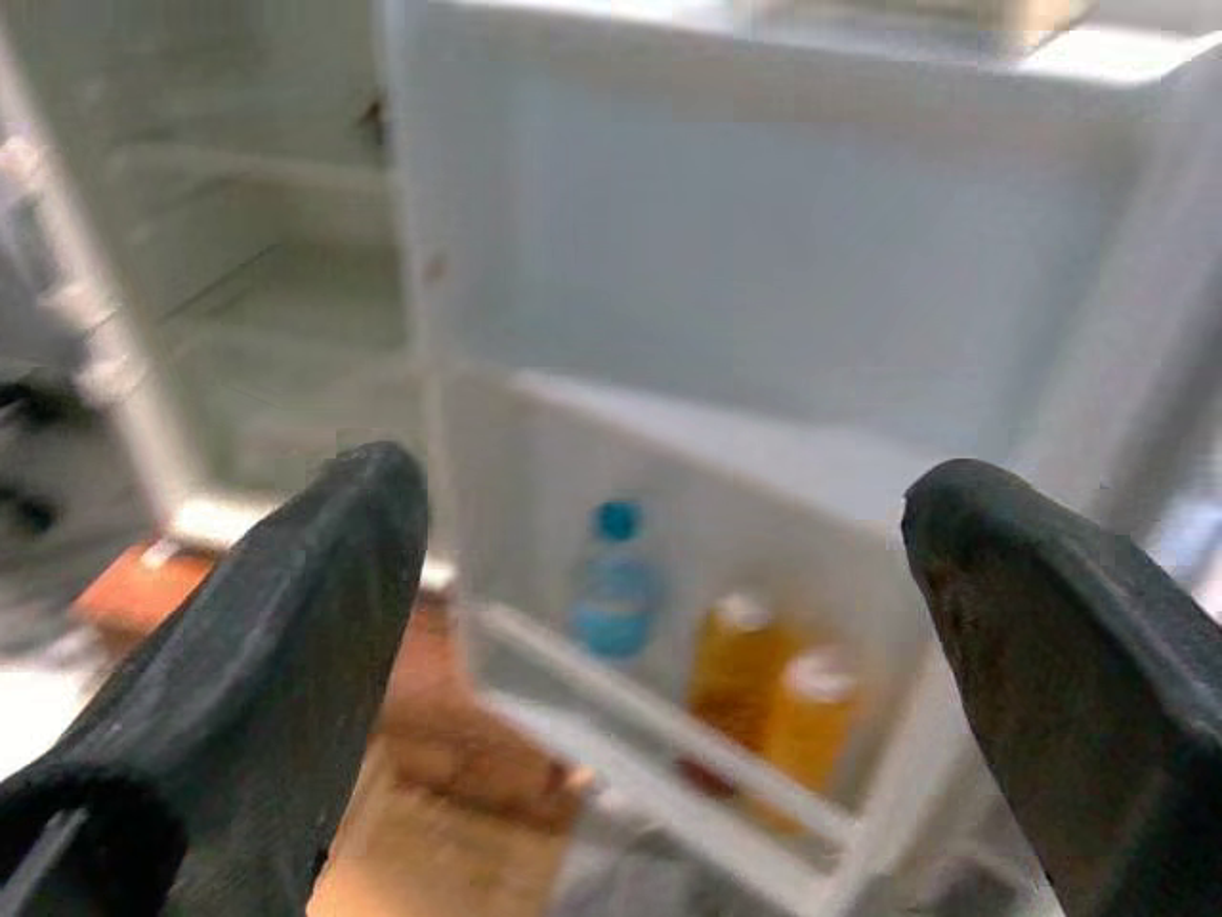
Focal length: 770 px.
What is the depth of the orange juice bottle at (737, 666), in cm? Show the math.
Real span ~ 5.7 cm
Opposite edges: (698, 651), (774, 681)
Span in the image = sqrt((774 - 698)**2 + (681 - 651)**2) = 82 px
Depth = focal length * real span / span in the image = 770 * 5.7 / 82 = 53.5 cm
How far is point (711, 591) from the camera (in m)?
0.519
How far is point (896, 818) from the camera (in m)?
0.444
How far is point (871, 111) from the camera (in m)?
0.298
